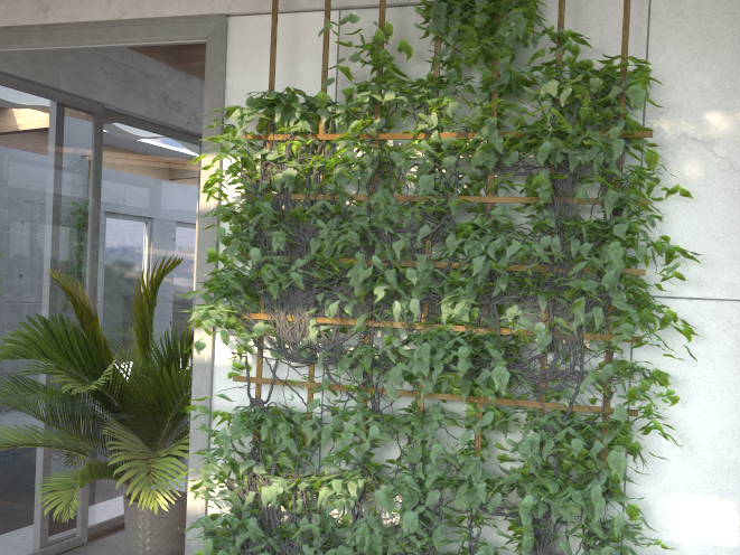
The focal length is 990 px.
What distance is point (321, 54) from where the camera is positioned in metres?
3.58

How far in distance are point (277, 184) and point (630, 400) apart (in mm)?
1375

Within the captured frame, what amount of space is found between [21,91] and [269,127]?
4.01ft

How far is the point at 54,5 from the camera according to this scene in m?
3.94

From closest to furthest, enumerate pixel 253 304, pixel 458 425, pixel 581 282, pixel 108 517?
1. pixel 581 282
2. pixel 458 425
3. pixel 253 304
4. pixel 108 517

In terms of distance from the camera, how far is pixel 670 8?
3.17 meters

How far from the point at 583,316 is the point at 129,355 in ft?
5.87

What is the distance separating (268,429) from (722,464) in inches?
58.9

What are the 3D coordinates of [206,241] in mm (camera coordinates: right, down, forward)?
(-610, -135, 3700)

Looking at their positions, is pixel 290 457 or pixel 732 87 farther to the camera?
pixel 290 457

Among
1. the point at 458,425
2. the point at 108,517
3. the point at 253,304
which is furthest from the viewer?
the point at 108,517

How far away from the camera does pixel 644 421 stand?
3169 millimetres

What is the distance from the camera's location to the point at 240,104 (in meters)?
3.69

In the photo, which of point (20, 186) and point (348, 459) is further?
point (20, 186)

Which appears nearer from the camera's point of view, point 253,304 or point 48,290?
point 253,304

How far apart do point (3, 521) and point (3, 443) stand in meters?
0.32

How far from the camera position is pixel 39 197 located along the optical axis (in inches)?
158

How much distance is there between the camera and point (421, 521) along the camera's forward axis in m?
3.20

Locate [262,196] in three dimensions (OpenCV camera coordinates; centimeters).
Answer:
(-38, -28, 349)

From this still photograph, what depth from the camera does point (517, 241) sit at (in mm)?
3160

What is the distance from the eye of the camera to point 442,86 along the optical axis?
3209 mm

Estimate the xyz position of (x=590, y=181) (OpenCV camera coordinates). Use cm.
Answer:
(68, -29, 307)

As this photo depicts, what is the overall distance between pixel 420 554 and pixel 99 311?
62.8 inches
